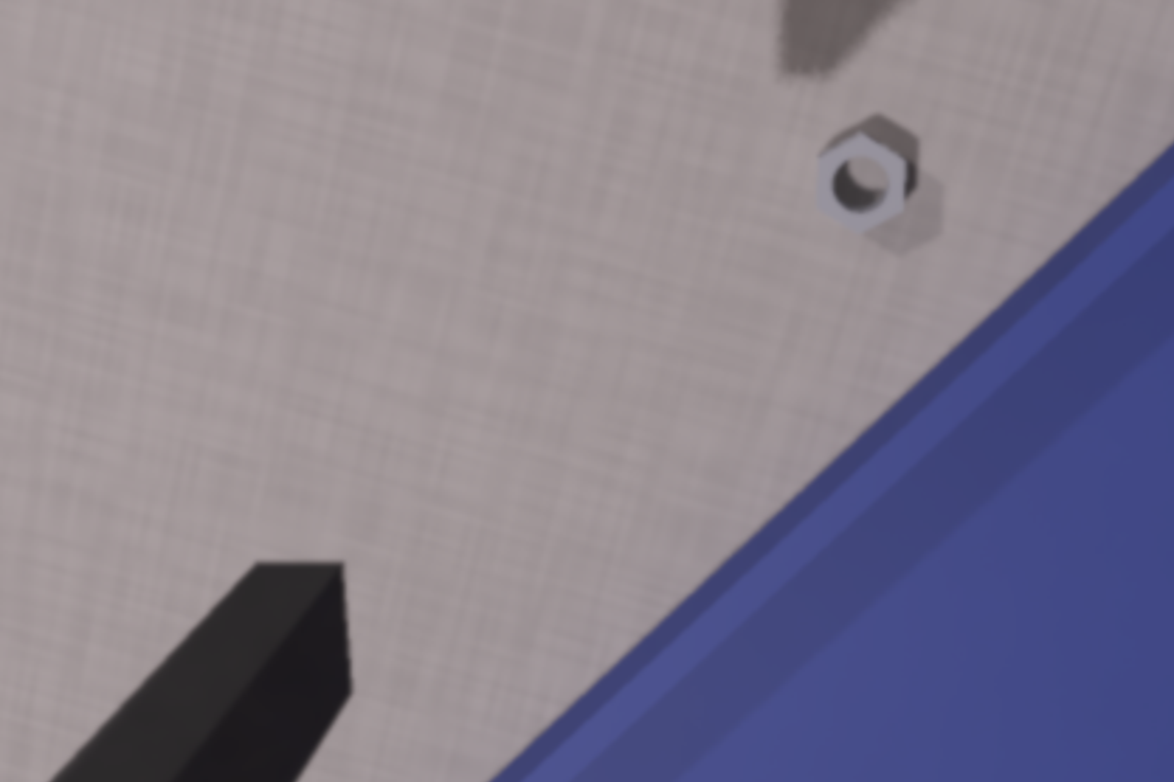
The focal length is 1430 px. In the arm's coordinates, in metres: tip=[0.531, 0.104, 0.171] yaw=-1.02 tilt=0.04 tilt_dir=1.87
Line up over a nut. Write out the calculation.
Nut: pixel (871, 212)
Where the gripper would land: (811, 337)
Offset right in the picture ≈ 0.009 m
Offset up in the picture ≈ 0.020 m
Picture right, in the arm's axes = (cos(yaw), sin(yaw)) = (cos(-1.02), sin(-1.02)) = (0.523, -0.852)
Picture up, in the arm's axes = (-sin(yaw), cos(yaw)) = (0.852, 0.523)
Move = offset right × picture right + offset up × picture up = 0.009 × (0.523, -0.852) + 0.020 × (0.852, 0.523) = (0.022, 0.003) m
New position = tip + move = (0.531, 0.104) + (0.022, 0.003) = (0.553, 0.107) m
Distance to move = √(0.022² + 0.003²) = 0.022 m
Lined up already (within 0.02 m)? 0.022 ≥ 0.02, so no
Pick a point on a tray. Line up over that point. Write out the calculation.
Tray: pixel (1105, 513)
Where the gripper would land: (811, 337)
Offset right in the picture ≈ 0.047 m
Offset up in the picture ≈ -0.027 m
Picture right, in the arm's axes = (cos(yaw), sin(yaw)) = (cos(-1.02), sin(-1.02)) = (0.523, -0.852)
Picture up, in the arm's axes = (-sin(yaw), cos(yaw)) = (0.852, 0.523)
Move = offset right × picture right + offset up × picture up = 0.047 × (0.523, -0.852) + (-0.027) × (0.852, 0.523) = (0.002, -0.054) m
New position = tip + move = (0.531, 0.104) + (0.002, -0.054) = (0.533, 0.050) m
Distance to move = √(0.002² + (-0.054)²) = 0.054 m
Lined up already (within 0.02 m)? 0.054 ≥ 0.02, so no
